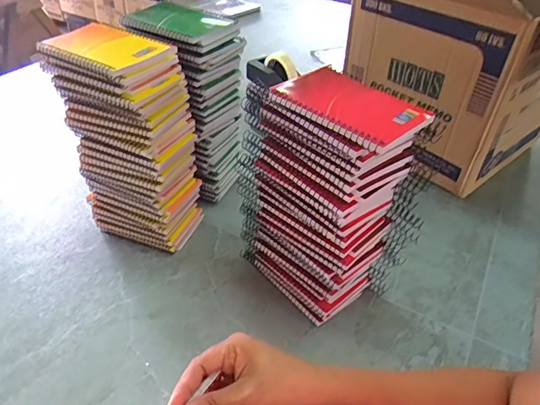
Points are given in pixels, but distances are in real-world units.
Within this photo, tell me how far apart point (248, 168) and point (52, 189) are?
40.3 centimetres

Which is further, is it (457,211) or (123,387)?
(457,211)

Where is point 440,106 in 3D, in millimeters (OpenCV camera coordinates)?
(279, -157, 680)

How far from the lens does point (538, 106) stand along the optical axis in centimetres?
74.3

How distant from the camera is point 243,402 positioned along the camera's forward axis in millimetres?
313

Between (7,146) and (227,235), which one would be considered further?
(7,146)

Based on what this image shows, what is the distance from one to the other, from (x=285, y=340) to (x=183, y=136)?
0.963 ft

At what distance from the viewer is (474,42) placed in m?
0.587

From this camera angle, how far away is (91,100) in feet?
1.585

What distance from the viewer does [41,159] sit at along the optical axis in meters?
0.768

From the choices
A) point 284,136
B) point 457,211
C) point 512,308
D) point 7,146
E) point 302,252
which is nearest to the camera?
point 284,136

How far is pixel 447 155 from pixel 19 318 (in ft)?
2.245

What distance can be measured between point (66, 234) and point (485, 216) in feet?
2.218

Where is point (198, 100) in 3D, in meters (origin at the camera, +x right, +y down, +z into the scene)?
(-0.095, -0.136, 0.556)

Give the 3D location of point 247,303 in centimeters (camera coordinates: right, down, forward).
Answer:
(-2.9, 13.4, 54.9)

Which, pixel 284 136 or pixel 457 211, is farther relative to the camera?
pixel 457 211

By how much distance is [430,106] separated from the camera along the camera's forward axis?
694 mm

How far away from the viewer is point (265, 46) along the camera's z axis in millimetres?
1244

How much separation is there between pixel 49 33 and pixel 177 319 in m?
2.282

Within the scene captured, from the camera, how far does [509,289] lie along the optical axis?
58.6cm

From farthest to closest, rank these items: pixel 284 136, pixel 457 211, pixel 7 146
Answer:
1. pixel 7 146
2. pixel 457 211
3. pixel 284 136

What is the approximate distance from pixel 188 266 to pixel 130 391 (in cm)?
18.2

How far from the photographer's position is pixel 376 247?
513 mm
